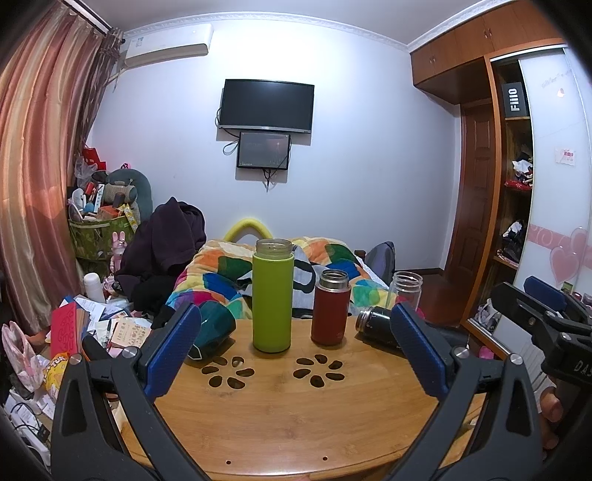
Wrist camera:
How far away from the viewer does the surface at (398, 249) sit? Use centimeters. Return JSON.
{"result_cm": 217.9}
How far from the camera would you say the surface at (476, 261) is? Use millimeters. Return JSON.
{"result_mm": 1778}
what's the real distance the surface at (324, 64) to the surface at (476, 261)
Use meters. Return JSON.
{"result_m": 2.391}
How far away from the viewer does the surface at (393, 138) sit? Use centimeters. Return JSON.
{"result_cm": 185.5}
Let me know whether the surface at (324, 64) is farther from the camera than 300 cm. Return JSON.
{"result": false}
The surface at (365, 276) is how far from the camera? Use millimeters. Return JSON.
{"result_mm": 912}
